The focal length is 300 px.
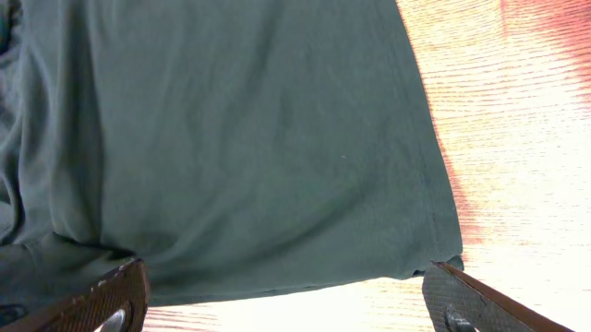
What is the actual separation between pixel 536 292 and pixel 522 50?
163 mm

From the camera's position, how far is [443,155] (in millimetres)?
215

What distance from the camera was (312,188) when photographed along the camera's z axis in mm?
251

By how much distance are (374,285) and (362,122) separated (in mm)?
131

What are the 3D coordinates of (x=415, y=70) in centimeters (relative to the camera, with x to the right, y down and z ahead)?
(8.9, -6.9, 21.8)

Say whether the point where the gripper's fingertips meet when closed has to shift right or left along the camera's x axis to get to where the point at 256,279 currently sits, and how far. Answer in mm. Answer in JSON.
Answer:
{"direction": "left", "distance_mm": 33}

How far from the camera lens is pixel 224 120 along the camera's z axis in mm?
277

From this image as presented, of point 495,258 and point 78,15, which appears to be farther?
point 78,15

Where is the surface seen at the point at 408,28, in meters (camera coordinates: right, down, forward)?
(0.085, -0.100, 0.218)

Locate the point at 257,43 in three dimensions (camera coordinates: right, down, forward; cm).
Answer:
(-3.1, -10.6, 26.1)

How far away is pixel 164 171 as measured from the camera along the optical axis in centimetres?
30.6

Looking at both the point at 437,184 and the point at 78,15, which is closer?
the point at 437,184

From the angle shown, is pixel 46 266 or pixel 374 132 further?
pixel 46 266

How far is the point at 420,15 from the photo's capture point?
0.214 metres

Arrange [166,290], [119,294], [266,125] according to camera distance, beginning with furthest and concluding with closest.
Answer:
1. [166,290]
2. [266,125]
3. [119,294]

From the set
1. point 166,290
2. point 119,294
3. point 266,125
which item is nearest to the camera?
point 119,294

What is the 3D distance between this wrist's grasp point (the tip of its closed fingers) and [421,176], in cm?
16.0

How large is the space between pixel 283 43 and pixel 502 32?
0.520 ft

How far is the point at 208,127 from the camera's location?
0.931 ft

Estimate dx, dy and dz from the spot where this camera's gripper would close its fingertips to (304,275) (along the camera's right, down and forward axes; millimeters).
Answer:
(10, 61, 165)

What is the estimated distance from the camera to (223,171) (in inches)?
11.07

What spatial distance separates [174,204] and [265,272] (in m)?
0.116

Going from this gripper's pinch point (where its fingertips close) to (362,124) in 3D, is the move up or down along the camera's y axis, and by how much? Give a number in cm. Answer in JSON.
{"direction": "up", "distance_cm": 6.6}

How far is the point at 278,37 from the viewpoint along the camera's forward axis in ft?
0.831

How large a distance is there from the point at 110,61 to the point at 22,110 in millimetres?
166

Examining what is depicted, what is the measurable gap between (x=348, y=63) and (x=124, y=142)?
250mm

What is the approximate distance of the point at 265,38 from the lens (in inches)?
10.14
